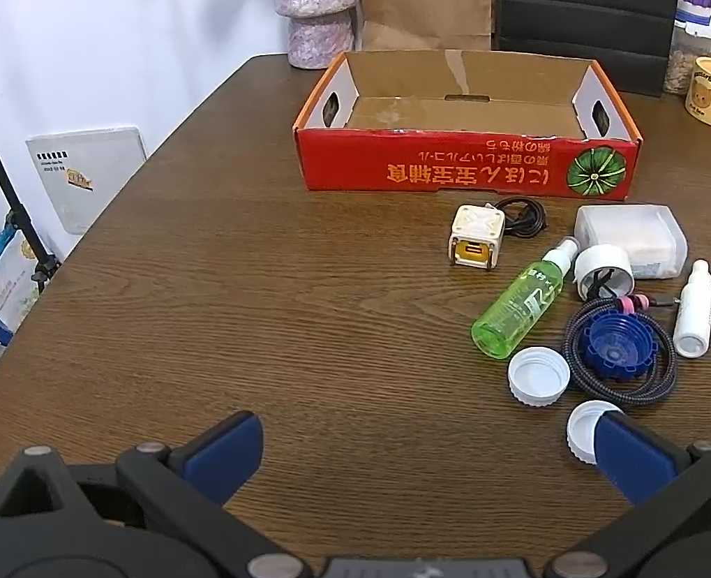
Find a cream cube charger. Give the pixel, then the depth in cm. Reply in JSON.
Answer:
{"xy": [475, 237], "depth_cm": 39.9}

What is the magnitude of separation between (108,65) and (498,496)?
1.12 metres

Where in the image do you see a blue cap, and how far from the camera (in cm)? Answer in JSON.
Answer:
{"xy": [615, 345], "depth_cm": 33.0}

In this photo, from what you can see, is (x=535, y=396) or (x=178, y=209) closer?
(x=535, y=396)

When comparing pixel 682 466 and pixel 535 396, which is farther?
pixel 535 396

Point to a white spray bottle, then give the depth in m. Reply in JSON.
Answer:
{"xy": [691, 310], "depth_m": 0.329}

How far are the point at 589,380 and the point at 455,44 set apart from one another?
0.60m

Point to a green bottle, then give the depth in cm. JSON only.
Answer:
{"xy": [520, 307], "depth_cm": 34.6}

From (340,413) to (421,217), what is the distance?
0.21 metres

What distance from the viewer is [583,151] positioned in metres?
0.43

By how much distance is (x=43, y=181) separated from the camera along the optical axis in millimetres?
1263

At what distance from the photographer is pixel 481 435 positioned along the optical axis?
315 mm

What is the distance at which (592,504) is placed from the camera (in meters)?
0.27

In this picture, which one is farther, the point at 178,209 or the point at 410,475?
the point at 178,209

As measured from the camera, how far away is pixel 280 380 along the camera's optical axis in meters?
0.36

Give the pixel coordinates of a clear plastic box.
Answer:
(635, 241)

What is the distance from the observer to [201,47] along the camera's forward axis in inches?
35.85

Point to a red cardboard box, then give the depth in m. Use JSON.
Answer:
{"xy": [468, 167], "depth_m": 0.471}

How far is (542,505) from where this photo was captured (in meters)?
0.28

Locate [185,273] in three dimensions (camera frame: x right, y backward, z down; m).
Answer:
(-0.156, -0.459, -0.014)

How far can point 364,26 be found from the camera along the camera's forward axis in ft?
2.52

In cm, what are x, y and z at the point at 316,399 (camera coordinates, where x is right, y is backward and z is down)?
(-2.8, -35.0, 7.5)

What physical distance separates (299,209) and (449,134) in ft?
0.53
